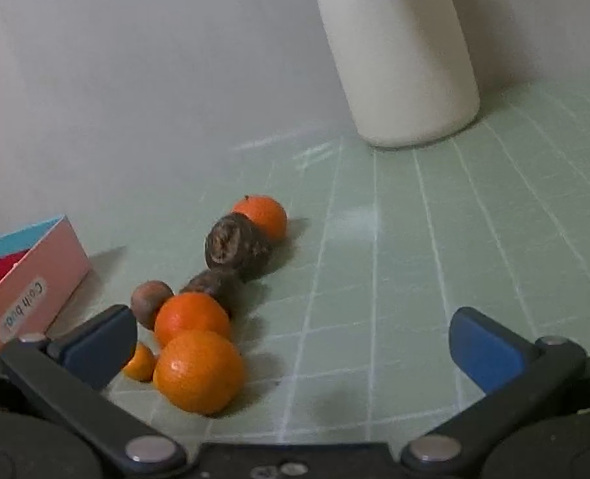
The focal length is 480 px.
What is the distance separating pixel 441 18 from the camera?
0.370 metres

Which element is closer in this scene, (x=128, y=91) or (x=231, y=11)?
(x=231, y=11)

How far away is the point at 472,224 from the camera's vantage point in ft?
0.903

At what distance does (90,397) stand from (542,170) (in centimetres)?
31.1

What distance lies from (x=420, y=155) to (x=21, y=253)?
1.247 feet

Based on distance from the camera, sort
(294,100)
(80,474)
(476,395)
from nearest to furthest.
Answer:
(80,474) → (476,395) → (294,100)

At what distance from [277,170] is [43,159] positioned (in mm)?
402

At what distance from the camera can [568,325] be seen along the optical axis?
0.176 m

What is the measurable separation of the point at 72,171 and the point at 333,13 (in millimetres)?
463

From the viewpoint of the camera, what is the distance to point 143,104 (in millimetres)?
585

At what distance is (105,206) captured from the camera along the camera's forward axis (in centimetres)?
62.4

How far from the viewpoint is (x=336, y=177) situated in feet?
1.387

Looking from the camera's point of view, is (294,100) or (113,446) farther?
(294,100)

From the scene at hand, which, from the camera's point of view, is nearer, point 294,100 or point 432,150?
point 432,150

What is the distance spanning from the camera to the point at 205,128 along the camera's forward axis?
1.923ft

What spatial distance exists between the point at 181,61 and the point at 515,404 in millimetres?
566

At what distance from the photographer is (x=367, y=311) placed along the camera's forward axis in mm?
241

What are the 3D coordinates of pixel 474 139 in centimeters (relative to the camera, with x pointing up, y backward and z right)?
(8.4, -38.7, 15.5)

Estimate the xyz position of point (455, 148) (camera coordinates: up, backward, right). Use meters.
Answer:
(0.075, -0.385, 0.135)

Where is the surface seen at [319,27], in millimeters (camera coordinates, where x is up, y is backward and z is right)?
(236, -501, 28)

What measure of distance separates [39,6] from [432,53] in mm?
529

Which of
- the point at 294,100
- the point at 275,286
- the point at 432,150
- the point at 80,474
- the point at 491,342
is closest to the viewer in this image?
the point at 80,474

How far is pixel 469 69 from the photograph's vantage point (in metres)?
0.405
